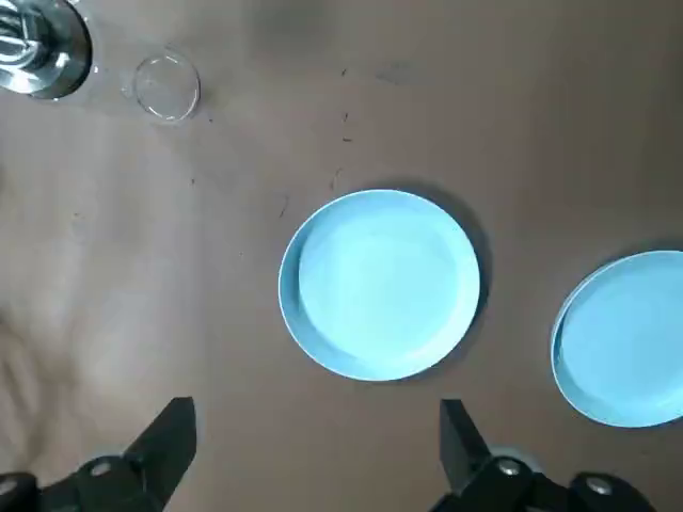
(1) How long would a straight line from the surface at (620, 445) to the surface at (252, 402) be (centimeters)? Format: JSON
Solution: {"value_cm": 40.0}
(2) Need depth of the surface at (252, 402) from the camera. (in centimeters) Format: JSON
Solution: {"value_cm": 43.2}
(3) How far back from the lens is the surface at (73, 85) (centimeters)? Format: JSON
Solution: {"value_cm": 21.1}
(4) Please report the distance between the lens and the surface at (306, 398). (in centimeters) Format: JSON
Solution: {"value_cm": 43.1}
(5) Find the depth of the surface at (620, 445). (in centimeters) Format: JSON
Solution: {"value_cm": 44.5}
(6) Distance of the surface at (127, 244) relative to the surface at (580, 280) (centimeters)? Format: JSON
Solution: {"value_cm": 43.6}
